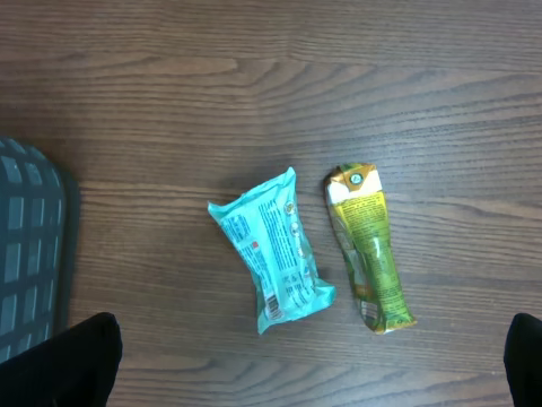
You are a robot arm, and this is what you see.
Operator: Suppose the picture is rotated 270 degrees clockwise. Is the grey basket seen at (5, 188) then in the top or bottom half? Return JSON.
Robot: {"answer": "bottom"}
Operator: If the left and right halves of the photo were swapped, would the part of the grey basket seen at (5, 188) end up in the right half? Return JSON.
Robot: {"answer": "yes"}
